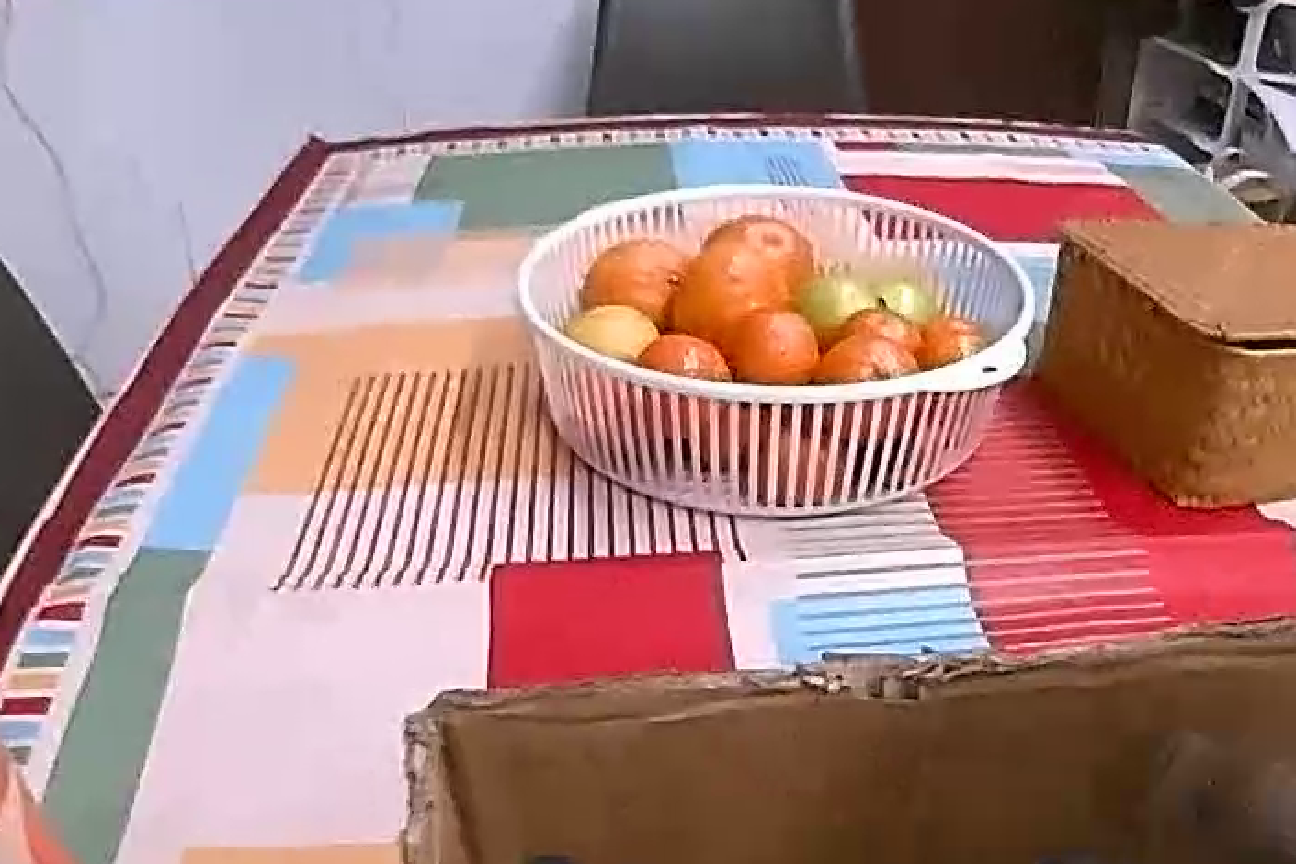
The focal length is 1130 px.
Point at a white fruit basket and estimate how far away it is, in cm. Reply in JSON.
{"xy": [677, 438], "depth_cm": 48.1}
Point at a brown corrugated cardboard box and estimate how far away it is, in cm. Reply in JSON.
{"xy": [809, 853], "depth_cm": 24.0}
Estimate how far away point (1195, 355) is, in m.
0.50
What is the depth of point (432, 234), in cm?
78.0
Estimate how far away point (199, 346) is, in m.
0.62
